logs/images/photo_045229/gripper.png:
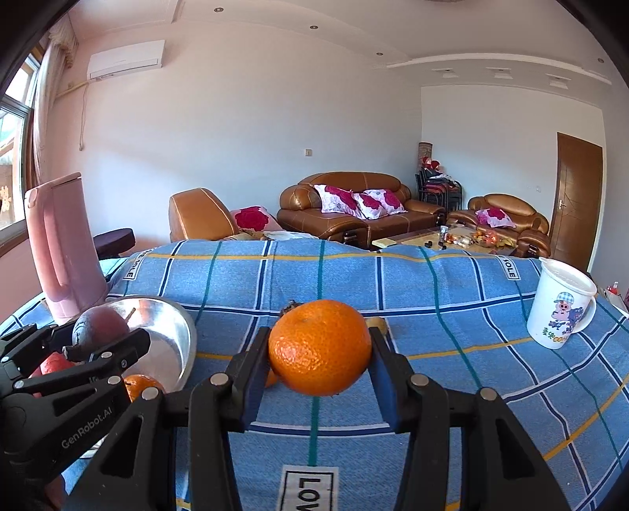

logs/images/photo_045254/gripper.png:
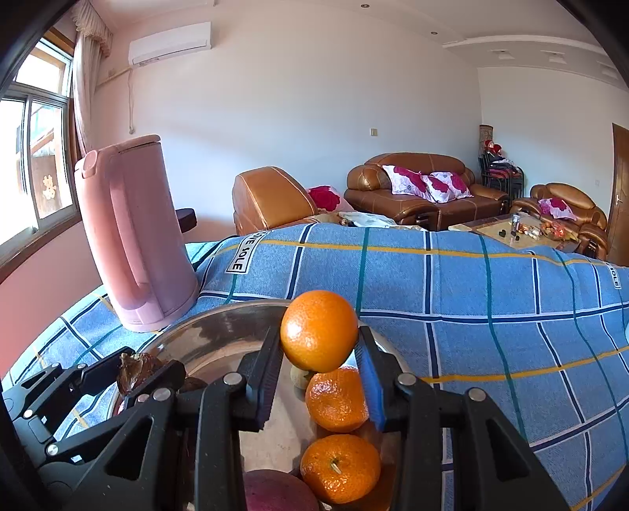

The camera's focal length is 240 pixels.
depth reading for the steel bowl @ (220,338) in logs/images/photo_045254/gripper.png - 0.22 m.
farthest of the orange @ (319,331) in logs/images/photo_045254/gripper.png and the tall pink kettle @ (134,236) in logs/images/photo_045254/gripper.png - The tall pink kettle.
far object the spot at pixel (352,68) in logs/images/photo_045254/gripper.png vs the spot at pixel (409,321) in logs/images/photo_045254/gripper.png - The spot at pixel (352,68) in logs/images/photo_045254/gripper.png.
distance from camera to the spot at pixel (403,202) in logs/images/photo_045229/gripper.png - 3.26 m.
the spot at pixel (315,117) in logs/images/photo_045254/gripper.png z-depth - 2.12 m.
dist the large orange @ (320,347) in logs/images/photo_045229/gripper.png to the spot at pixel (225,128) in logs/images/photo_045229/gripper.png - 2.59 m.
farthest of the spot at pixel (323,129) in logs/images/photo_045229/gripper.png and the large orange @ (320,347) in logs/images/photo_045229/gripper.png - The spot at pixel (323,129) in logs/images/photo_045229/gripper.png.
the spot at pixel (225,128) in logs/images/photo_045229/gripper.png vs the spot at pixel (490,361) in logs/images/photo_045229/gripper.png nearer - The spot at pixel (490,361) in logs/images/photo_045229/gripper.png.
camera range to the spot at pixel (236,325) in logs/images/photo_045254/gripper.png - 0.22 m.
